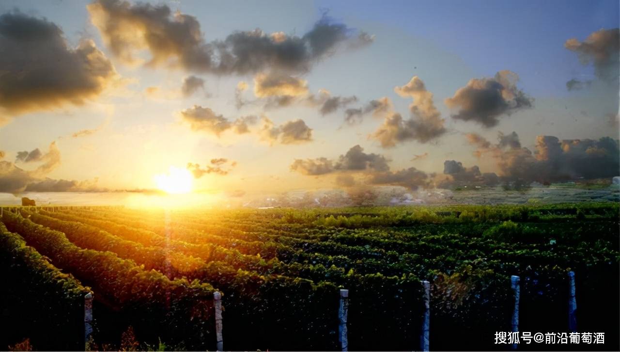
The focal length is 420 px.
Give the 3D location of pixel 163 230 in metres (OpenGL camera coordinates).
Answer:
(-10.74, -3.97, -30.64)

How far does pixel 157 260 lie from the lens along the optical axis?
16094 millimetres

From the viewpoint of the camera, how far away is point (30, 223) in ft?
123

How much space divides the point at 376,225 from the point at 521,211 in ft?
43.3

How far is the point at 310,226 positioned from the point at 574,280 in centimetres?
2102

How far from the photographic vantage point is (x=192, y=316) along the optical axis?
9562 mm

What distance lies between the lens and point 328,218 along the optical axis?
39.1 metres

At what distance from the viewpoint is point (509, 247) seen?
15.6m

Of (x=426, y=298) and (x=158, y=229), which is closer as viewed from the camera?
(x=426, y=298)

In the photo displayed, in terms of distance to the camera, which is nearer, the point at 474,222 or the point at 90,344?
the point at 90,344

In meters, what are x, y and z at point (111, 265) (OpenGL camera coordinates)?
(-6.73, -3.04, -14.09)

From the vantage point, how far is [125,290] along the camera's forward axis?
11.6 m

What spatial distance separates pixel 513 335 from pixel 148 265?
12980 millimetres

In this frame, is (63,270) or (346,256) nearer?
(346,256)

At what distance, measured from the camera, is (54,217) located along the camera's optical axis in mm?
48406

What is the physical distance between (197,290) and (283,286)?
2045 millimetres

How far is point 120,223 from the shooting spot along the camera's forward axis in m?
36.6

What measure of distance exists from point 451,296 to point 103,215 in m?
50.8

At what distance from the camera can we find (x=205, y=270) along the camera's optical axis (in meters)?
12.3

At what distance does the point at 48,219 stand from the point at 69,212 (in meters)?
17.2

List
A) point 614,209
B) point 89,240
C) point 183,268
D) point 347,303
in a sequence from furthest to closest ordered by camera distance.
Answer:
point 614,209 → point 89,240 → point 183,268 → point 347,303

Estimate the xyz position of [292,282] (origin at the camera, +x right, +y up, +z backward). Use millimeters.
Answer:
(-412, -2486, -9695)

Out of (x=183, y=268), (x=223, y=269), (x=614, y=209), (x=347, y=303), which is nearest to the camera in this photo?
(x=347, y=303)
